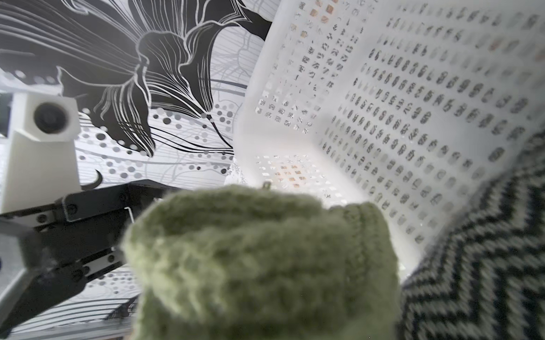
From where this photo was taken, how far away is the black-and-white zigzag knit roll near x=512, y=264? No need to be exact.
99 millimetres
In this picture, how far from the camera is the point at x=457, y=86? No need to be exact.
200 millimetres
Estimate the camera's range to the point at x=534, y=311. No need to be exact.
88 millimetres
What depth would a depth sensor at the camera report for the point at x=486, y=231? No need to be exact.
113 millimetres
